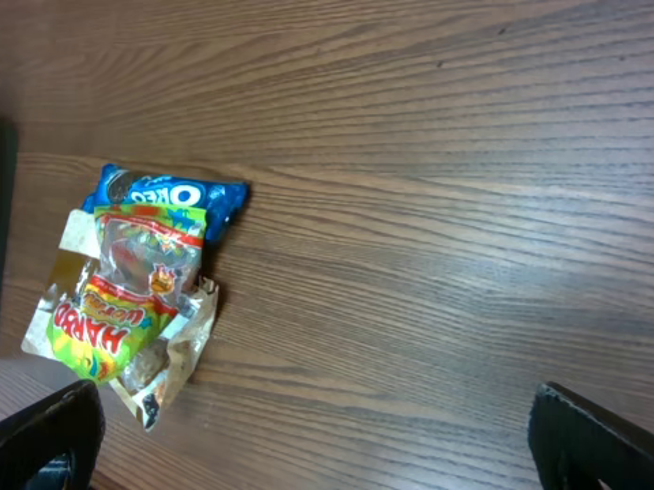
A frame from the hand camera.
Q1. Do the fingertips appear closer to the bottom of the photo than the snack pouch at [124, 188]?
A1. Yes.

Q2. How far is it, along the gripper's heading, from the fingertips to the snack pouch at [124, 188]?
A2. 0.339 m.

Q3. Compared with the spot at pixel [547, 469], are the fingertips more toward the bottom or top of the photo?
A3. Top.

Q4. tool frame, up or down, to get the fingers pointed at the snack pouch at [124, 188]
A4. Down.

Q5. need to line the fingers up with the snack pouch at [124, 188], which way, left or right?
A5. Left.

